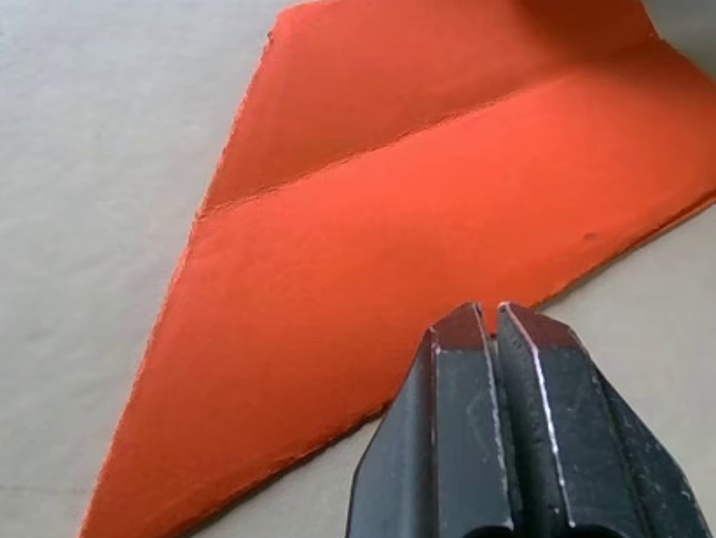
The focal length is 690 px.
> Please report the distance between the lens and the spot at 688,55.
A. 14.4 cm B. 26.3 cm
A
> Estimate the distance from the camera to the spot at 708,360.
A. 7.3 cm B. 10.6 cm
B
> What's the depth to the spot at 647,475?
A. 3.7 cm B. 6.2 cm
B
